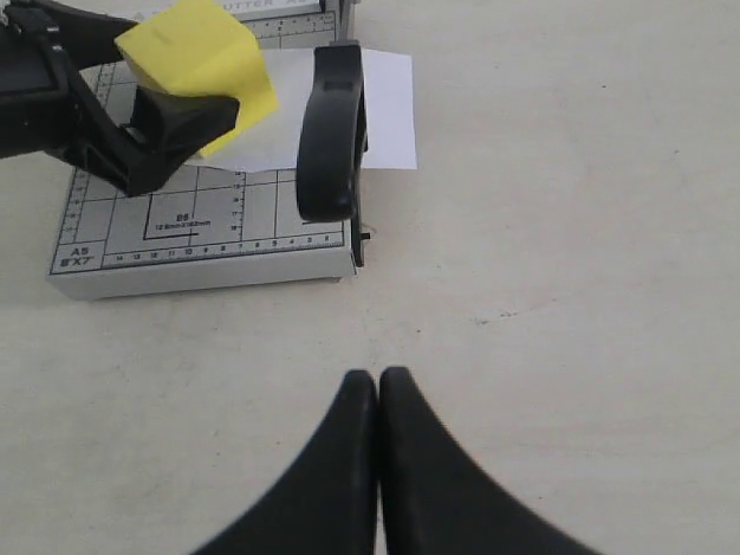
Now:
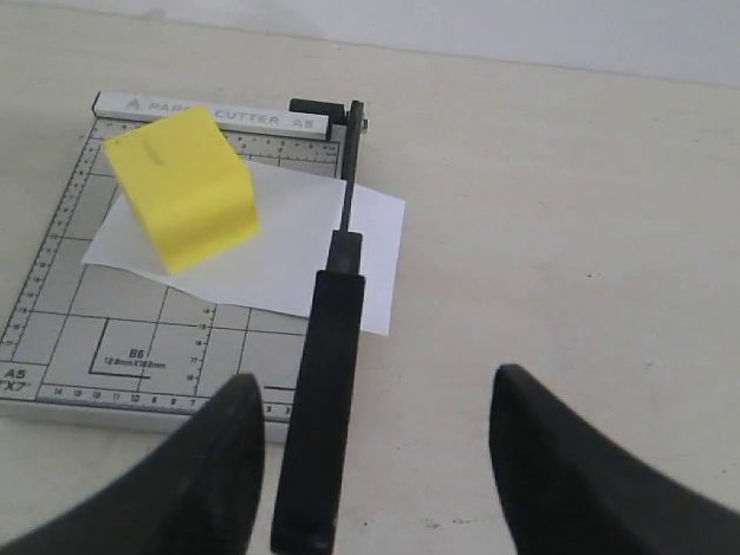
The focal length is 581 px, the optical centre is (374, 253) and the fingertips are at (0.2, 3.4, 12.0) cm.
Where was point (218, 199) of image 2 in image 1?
[227, 61]
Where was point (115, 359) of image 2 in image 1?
[164, 225]
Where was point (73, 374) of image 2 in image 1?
[130, 243]
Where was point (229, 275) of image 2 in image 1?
[253, 143]
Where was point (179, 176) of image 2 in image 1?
[188, 47]
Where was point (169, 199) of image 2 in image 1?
[183, 66]
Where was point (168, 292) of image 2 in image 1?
[200, 166]
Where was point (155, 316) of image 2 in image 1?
[193, 186]
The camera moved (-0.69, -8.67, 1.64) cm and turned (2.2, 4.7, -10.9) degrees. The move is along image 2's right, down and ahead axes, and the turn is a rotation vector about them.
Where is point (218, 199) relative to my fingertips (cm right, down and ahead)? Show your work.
Same point in image 1: (227, 61)
Lens distortion: small
With the camera's turn undone = (227, 61) rotated by (-2.2, -4.7, 10.9) degrees = (215, 53)
Shift in y = 53 - 199 = -146 px
Pixels from centre = 53 - 253 = -200 px
Depth = (focal length * move down - pixels from centre * move ahead) / shift = (581 * (-8.67) - (-200) * 1.64) / (-146) = (-5037.27 - (-328)) / (-146) = -4709.27 / (-146) = 32.3 cm
Right of the camera = (x - centre x) * depth / focal length = (218 - 374) * 32.3 / 581 = -8.7 cm
Down from the camera = (y - centre y) * depth / focal length = (199 - 253) * 32.3 / 581 = -3.0 cm
Offset = (right, down, depth) - fingertips = (-8.7, -3.0, 32.3) - (0.2, 3.4, 12.0) = (-8.9, -6.4, 20.3) cm
Would the fingertips close on that exact spot? no
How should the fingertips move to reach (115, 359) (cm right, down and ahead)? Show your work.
Same point in image 1: (164, 225)
Lens distortion: small
With the camera's turn undone = (164, 225) rotated by (-2.2, -4.7, 10.9) degrees = (117, 202)
Shift in y = 202 - 359 = -157 px
Pixels from centre = 202 - 253 = -51 px
Depth = (focal length * move down - pixels from centre * move ahead) / shift = (581 * (-8.67) - (-51) * 1.64) / (-157) = (-5037.27 - (-83.64)) / (-157) = -4953.63 / (-157) = 31.6 cm
Right of the camera = (x - centre x) * depth / focal length = (115 - 374) * 31.6 / 581 = -14.1 cm
Down from the camera = (y - centre y) * depth / focal length = (359 - 253) * 31.6 / 581 = 5.8 cm
Offset = (right, down, depth) - fingertips = (-14.1, 5.8, 31.6) - (0.2, 3.4, 12.0) = (-14.3, 2.4, 19.6) cm
Would the fingertips close on that exact spot? no
